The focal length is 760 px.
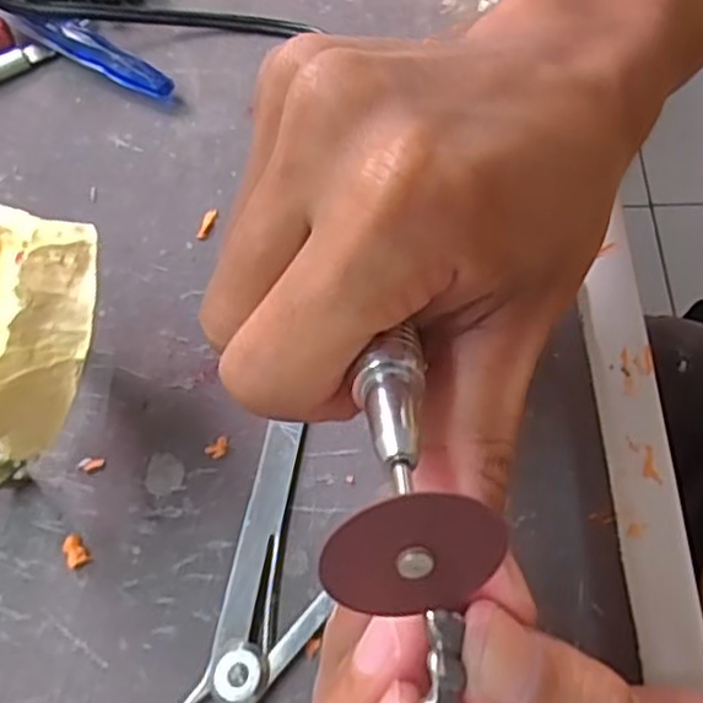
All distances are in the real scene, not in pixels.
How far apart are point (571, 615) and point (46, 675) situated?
131mm

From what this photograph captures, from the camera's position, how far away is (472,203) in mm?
128

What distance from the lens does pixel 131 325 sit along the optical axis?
0.797ft

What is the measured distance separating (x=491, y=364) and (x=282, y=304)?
43 mm

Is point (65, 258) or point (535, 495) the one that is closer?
point (65, 258)

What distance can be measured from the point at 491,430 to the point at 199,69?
0.20 metres

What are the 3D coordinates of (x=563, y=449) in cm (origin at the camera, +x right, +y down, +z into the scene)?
(6.2, 2.7, 22.3)

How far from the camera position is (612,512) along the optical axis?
21.7 cm

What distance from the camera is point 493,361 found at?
15.0cm

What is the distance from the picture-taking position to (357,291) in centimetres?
12.9

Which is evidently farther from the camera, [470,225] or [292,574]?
[292,574]

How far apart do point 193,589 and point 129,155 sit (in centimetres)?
14.0

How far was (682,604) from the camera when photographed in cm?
21.2

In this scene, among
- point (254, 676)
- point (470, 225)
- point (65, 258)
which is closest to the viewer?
point (470, 225)

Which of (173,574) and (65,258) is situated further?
(173,574)

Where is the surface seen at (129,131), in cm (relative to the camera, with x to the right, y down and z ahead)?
(-7.6, -7.8, 26.6)

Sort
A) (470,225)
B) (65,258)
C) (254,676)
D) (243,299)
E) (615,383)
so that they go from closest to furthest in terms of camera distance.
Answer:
(470,225) → (243,299) → (65,258) → (254,676) → (615,383)

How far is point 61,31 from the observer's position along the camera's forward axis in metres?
0.27

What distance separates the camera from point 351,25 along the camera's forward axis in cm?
28.1

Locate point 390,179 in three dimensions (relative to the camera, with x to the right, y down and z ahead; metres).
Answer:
(0.007, -0.028, 0.122)

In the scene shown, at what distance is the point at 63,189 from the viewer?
26.0 cm

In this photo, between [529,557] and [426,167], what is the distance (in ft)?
0.43

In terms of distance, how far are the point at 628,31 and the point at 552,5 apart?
0.076ft
